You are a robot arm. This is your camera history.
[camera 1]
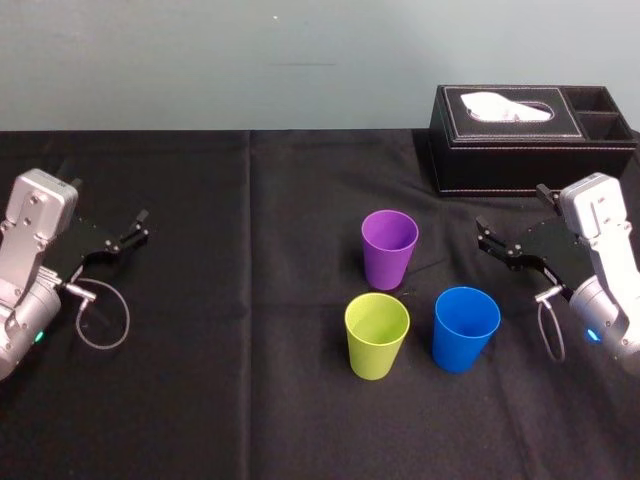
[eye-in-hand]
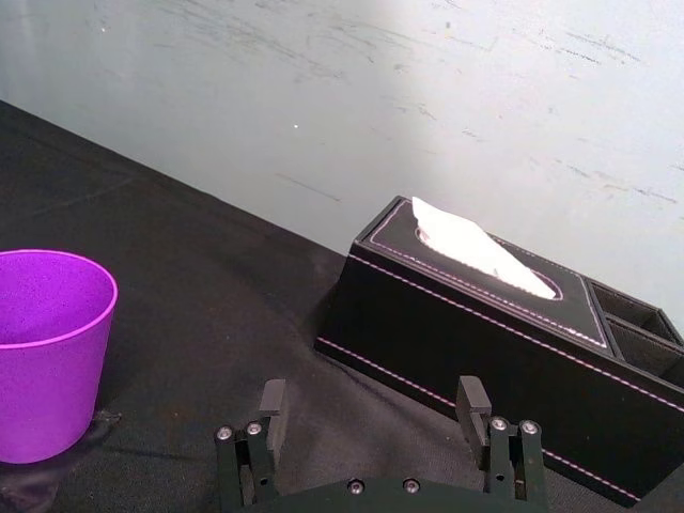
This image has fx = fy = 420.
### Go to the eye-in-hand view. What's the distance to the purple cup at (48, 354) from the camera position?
15.3 centimeters

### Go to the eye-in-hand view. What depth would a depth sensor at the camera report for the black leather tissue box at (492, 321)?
25.6 centimeters

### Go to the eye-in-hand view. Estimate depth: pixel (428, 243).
30.0 centimeters

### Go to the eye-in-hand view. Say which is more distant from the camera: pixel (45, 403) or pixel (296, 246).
pixel (296, 246)

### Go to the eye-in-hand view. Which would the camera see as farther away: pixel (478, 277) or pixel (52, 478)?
pixel (478, 277)

